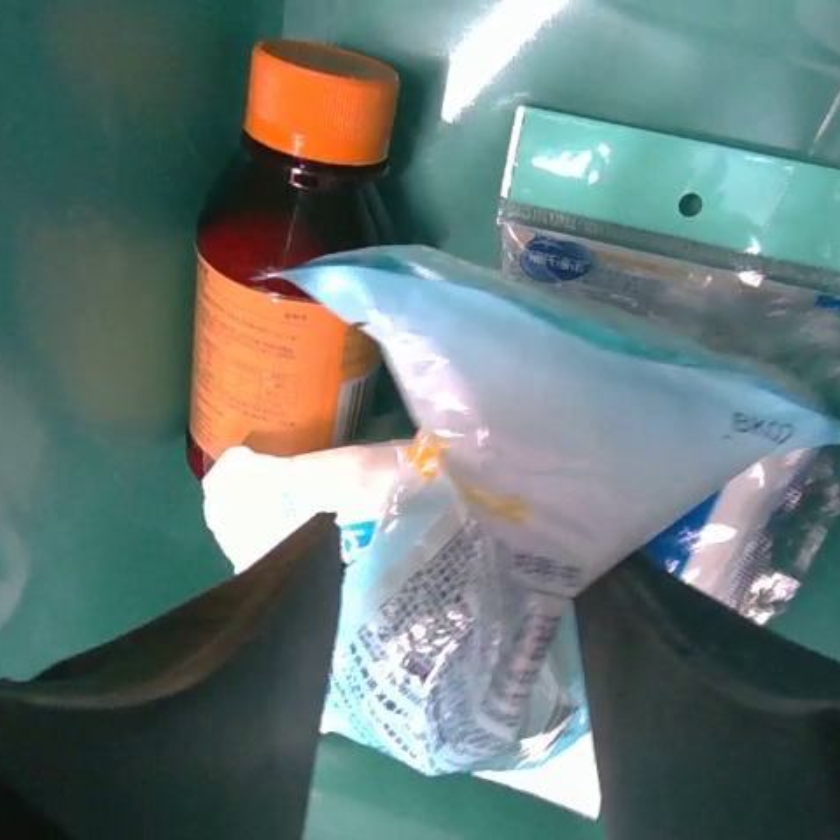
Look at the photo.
the brown bottle at pixel [279, 335] forward offset from fingertips along the approach axis = 33 mm
distance from fingertips to the flat pack at pixel [692, 184] = 86 mm
the brown bottle at pixel [279, 335] left-right relation to gripper = left
